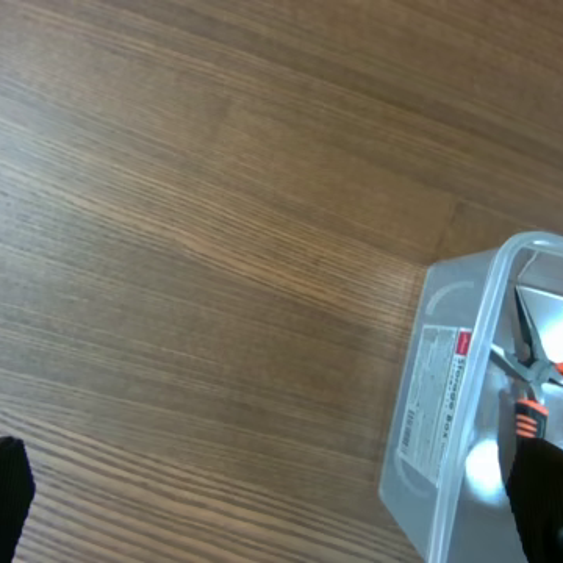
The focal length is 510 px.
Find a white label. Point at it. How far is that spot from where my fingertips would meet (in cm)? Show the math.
Where the fingertips would meet: at (269, 463), depth ≈ 9.5 cm
White label: at (441, 351), depth ≈ 27.7 cm
Forward = object depth − fingertip depth = 27.7 − 9.5 = 18.2 cm
Right of the fingertips ≈ 9.2 cm
Down from the fingertips ≈ 0.3 cm
Total distance = √(forward² + right² + down²) = √(18.2² + 9.2² + 0.3²) = 20.4 cm
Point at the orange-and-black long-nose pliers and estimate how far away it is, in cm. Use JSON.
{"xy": [529, 365], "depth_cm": 33.8}
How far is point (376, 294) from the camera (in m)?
0.332
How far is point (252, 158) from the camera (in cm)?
31.8
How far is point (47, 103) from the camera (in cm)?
29.8
